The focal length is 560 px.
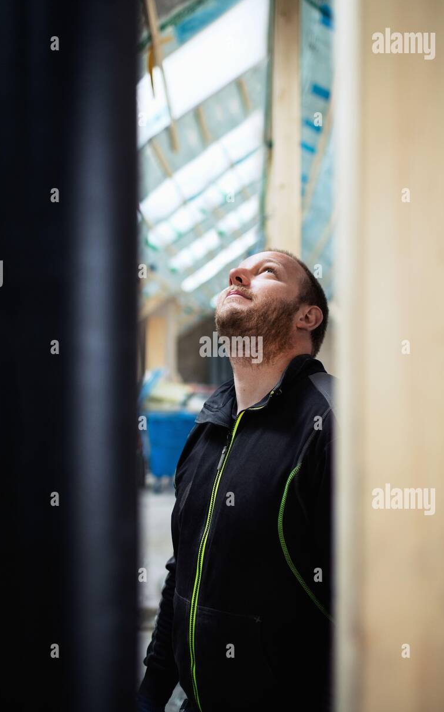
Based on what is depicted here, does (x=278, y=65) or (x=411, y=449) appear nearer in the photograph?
(x=411, y=449)

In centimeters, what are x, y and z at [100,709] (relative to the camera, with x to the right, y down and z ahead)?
(-12, 35, 55)

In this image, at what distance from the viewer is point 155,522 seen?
3900 mm

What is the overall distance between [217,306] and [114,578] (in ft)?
2.05

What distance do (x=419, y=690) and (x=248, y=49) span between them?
3.29 m

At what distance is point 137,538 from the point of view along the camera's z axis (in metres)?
0.54

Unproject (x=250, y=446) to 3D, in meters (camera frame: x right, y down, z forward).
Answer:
(0.05, 0.16, 0.99)

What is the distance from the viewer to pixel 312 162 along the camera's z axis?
3898mm

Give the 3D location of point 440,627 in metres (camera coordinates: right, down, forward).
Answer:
(0.19, 0.24, 0.48)

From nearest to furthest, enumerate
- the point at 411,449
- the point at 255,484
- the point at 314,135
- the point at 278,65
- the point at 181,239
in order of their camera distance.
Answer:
the point at 411,449
the point at 255,484
the point at 278,65
the point at 314,135
the point at 181,239

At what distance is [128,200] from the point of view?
557 mm

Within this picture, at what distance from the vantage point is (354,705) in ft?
1.55

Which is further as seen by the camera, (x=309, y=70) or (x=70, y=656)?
(x=309, y=70)

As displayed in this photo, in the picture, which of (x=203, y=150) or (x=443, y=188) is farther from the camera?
(x=203, y=150)

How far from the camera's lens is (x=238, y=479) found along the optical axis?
3.14ft

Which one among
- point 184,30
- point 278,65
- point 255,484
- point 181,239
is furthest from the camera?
point 181,239

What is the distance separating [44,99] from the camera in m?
0.58

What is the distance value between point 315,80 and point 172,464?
292 centimetres

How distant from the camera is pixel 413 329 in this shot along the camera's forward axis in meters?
0.52

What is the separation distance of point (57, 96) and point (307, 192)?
3.89m

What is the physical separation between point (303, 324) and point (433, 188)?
2.01 feet

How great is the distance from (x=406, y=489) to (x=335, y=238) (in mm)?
243

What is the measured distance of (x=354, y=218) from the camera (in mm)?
511
